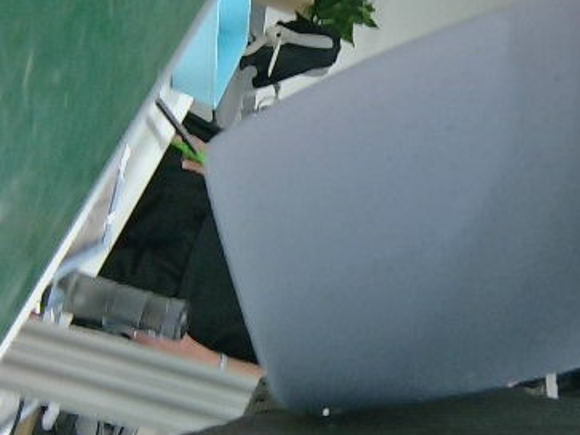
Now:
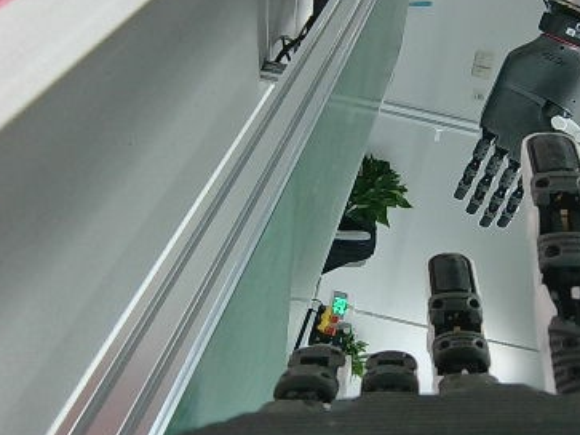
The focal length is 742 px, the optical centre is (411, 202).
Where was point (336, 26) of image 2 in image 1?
out of view
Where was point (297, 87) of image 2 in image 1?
out of view
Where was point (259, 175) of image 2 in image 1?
out of view
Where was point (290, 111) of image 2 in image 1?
out of view
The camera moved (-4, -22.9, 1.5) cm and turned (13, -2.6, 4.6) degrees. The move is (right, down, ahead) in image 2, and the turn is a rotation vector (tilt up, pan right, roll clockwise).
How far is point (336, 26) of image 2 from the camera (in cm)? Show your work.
In image 1: out of view, so can't triangulate
Estimated depth ≈ 86.3 cm
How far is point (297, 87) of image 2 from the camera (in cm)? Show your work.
In image 1: out of view, so can't triangulate
Estimated depth ≈ 72.0 cm
